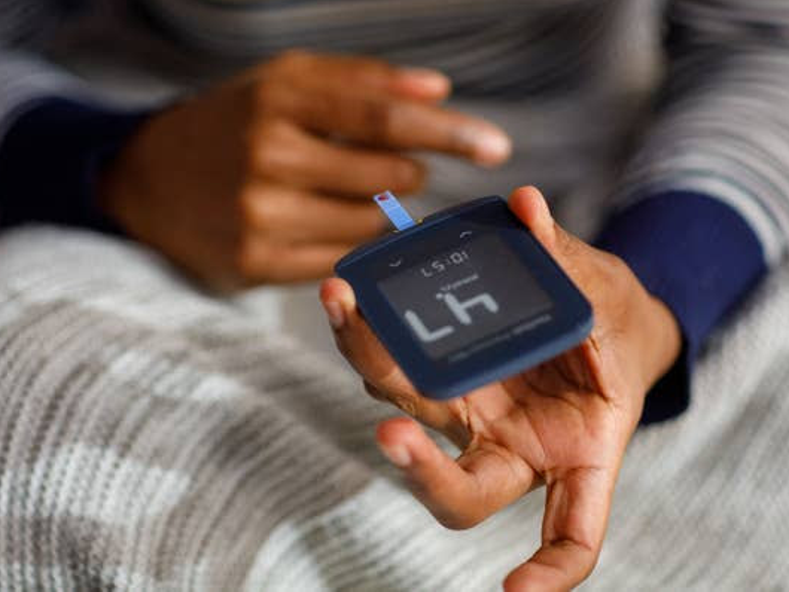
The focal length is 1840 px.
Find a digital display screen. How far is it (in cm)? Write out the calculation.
Location: (468, 299)
Opposite edges: (392, 305), (545, 293)
Apparent size = √((545 − 392)² + (305 − 293)²) = 153 px
True size ≈ 4.8 cm
Distance = focal length × true size / apparent size = 1840 × 4.8 / 153 = 57.7 cm
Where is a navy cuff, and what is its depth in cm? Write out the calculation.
Location: (687, 275)
Opposite edges: (681, 412), (687, 192)
Apparent size = √((687 − 681)² + (412 − 192)²) = 220 px
True size ≈ 8.3 cm
Distance = focal length × true size / apparent size = 1840 × 8.3 / 220 = 69.4 cm
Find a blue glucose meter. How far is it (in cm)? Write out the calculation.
Location: (463, 296)
Opposite edges: (338, 264), (588, 329)
Apparent size = √((588 − 338)² + (329 − 264)²) = 258 px
True size ≈ 8.1 cm
Distance = focal length × true size / apparent size = 1840 × 8.1 / 258 = 57.8 cm
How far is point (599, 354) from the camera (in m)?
0.589
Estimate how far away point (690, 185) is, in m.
0.720
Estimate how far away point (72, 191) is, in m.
0.774
